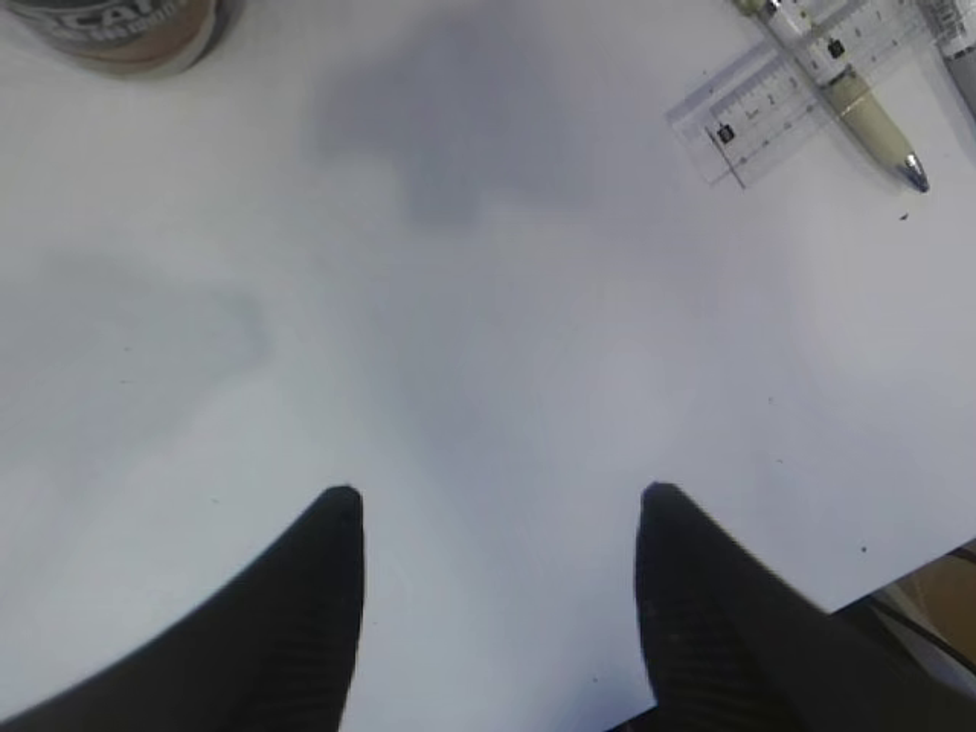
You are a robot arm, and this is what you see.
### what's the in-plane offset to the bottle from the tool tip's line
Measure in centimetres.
Left by 9.5 cm and up by 7.6 cm.

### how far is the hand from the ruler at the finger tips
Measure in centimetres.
20.5 cm.

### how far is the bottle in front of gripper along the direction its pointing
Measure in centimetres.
10.0 cm.

